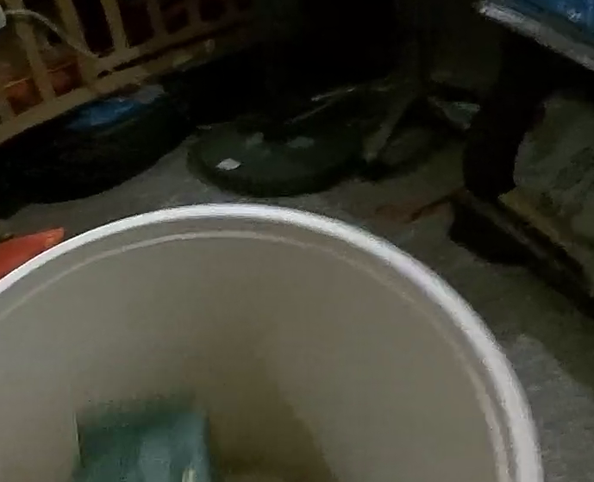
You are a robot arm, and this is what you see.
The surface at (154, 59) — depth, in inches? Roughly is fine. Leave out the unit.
42

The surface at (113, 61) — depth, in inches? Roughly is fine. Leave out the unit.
39

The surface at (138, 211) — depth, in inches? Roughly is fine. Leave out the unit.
40

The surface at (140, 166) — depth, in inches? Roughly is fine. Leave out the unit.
44

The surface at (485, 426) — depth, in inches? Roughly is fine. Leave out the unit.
7

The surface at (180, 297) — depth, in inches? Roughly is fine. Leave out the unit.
11

